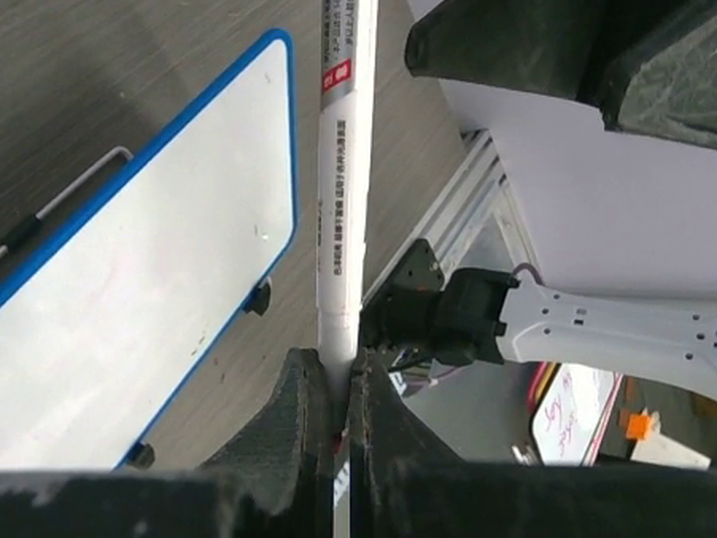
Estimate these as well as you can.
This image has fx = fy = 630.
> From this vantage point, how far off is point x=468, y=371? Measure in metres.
0.803 metres
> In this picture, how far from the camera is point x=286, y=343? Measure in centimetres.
56.9 centimetres
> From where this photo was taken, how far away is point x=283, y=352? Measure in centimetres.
56.6 centimetres
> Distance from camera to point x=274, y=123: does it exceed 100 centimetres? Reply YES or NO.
NO
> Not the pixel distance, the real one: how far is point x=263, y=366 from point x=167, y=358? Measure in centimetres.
13.9 centimetres
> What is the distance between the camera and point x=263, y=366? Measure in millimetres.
548 millimetres
